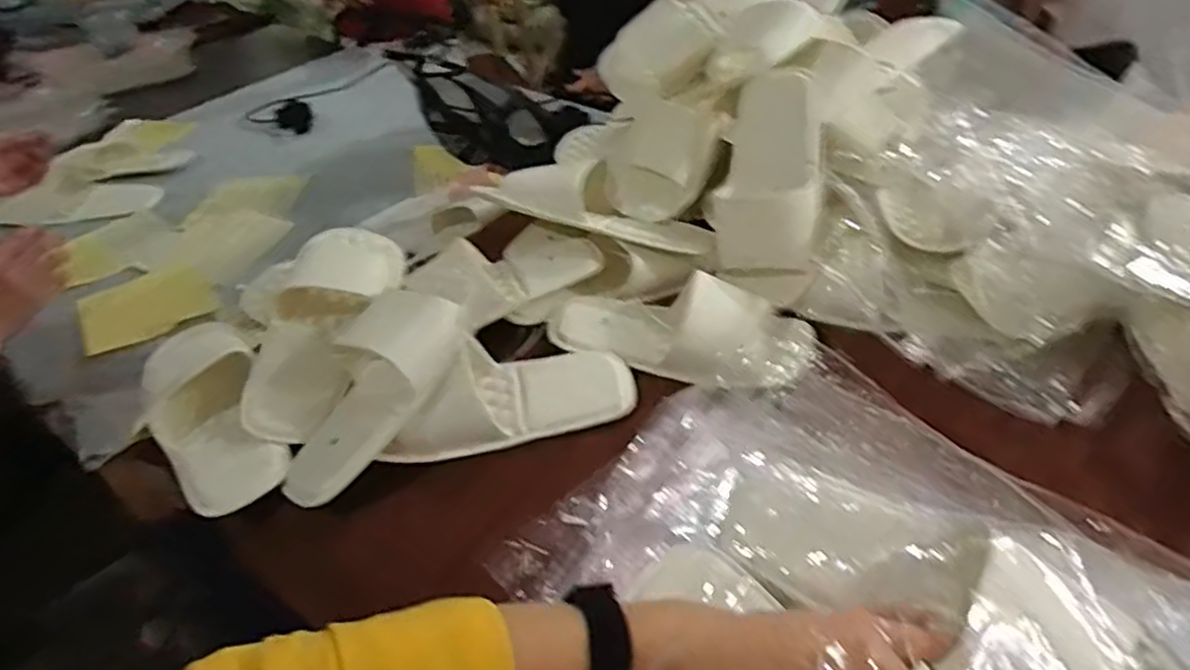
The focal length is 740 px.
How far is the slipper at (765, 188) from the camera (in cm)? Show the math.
Edge pixels: (780, 70), (753, 293)
True size across the view: about 22.1 cm
Size in the image = sqrt((780 - 753)^2 + (293 - 70)^2) = 225 px
Distance from the camera = focal length * true size / size in the image = 740 * 22.1 / 225 = 72.7 cm
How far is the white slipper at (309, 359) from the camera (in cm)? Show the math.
Edge pixels: (353, 227), (250, 434)
True size across the view: about 20.8 cm
Size in the image = sqrt((353 - 250)^2 + (434 - 227)^2) = 231 px
Distance from the camera = focal length * true size / size in the image = 740 * 20.8 / 231 = 66.6 cm
